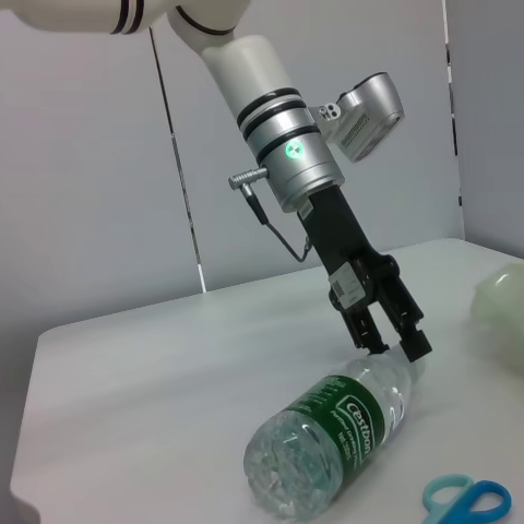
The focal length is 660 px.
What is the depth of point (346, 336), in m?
0.684
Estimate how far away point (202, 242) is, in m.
0.918
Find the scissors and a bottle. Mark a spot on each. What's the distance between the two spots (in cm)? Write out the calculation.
Scissors: at (455, 508), depth ≈ 38.0 cm
Bottle: at (317, 442), depth ≈ 39.6 cm
Difference across the image ≈ 8.5 cm
Depth difference = 39.6 − 38.0 = 1.6 cm
Distance = √(difference across the image² + depth difference²) = √(8.5² + 1.6²) = 8.6 cm
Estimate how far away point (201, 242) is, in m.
0.918
